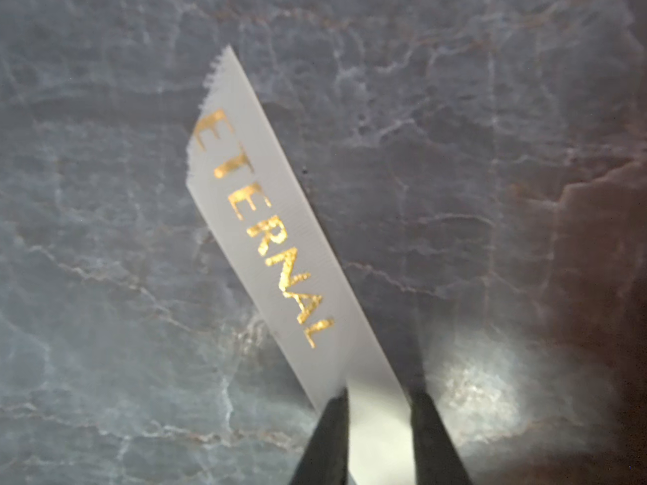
Query: Next: the spot at pixel [288, 307] or the spot at pixel [348, 44], which is closer to the camera?
Result: the spot at pixel [348, 44]
